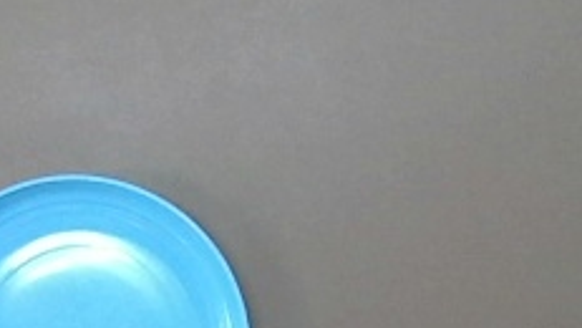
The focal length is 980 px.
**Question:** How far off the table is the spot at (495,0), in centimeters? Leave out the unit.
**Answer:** 0.0

